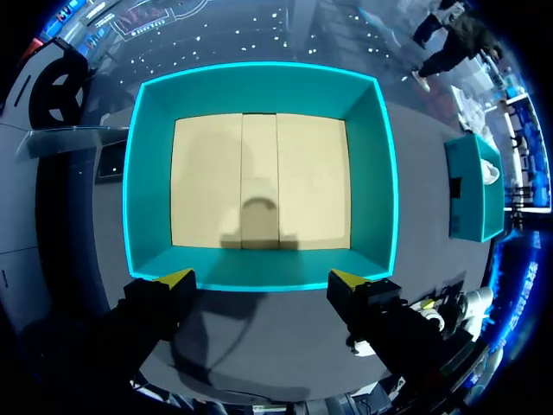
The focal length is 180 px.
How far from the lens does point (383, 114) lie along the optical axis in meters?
0.202

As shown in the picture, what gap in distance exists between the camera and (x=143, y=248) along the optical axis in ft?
0.743

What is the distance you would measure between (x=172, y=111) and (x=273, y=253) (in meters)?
0.332

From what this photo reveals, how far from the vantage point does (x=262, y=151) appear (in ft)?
1.080

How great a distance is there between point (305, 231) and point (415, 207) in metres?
0.298

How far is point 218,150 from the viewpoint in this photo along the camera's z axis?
0.325 meters

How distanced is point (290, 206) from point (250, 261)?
125 mm

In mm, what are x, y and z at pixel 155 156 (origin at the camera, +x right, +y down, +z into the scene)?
(-199, -86, 262)

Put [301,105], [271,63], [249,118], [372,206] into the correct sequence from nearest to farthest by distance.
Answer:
[271,63] < [372,206] < [301,105] < [249,118]

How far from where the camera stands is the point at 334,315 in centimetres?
34.9

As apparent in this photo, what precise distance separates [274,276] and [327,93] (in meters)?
0.294

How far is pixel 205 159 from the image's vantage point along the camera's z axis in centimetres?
32.5

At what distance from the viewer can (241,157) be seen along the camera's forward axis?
0.328m

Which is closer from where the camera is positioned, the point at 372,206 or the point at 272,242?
the point at 372,206

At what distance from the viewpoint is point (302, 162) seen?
1.091ft

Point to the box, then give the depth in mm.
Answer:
[260, 73], 210 mm

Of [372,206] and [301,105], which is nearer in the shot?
[372,206]

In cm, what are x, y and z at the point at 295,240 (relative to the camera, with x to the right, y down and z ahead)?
(4.6, 6.3, 33.4)
